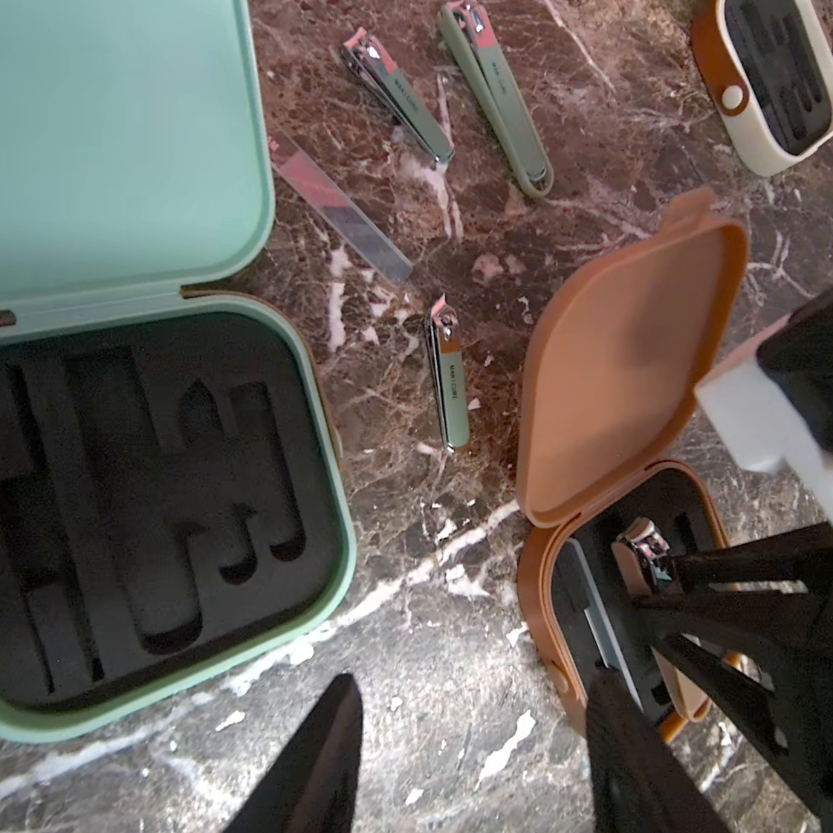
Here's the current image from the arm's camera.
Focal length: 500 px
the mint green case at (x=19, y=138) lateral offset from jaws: 0.11 m to the left
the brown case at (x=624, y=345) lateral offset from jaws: 0.05 m to the right
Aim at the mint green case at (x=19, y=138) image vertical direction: up
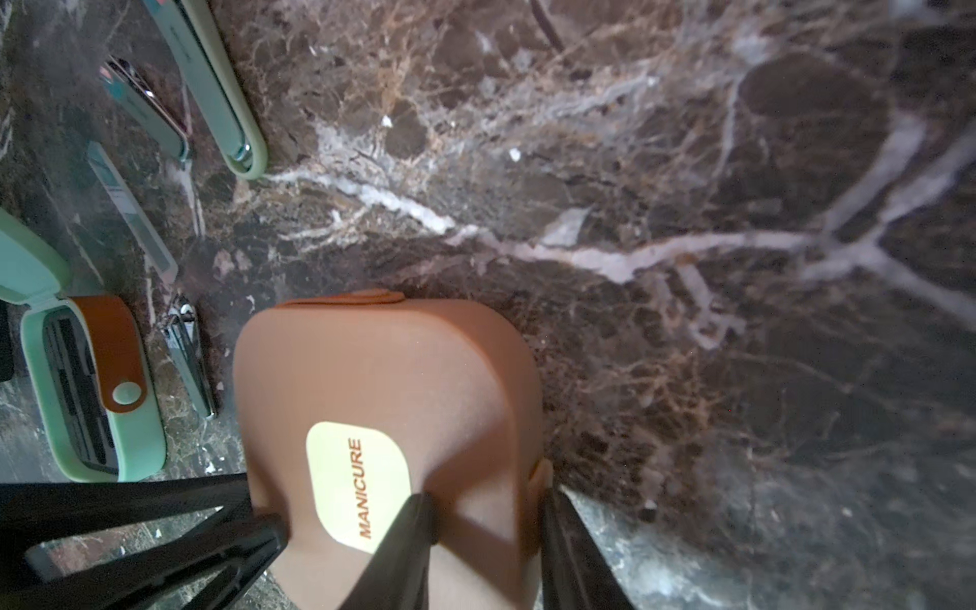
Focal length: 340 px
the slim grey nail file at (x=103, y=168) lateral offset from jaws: 0.21 m to the left
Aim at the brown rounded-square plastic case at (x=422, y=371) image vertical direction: up
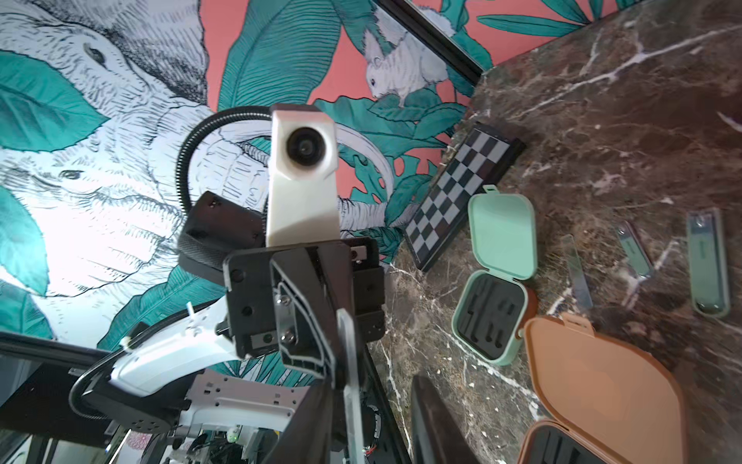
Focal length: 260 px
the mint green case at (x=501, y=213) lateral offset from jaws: 0.18 m to the right
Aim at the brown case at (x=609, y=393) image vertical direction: down
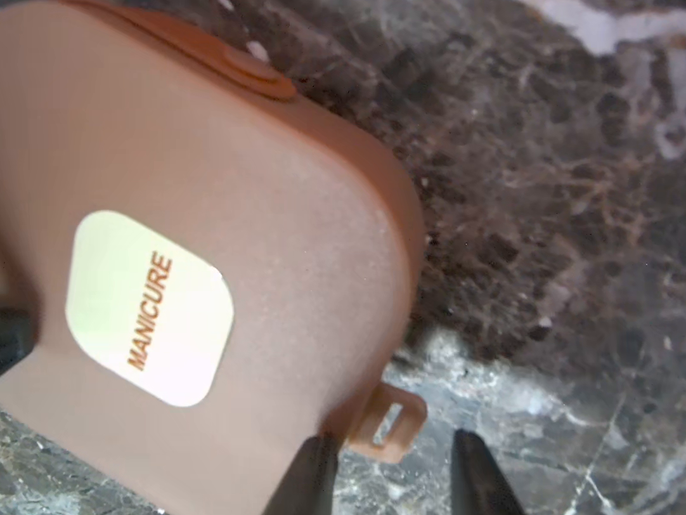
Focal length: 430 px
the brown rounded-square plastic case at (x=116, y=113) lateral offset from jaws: 0.05 m to the left
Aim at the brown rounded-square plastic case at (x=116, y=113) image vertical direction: up
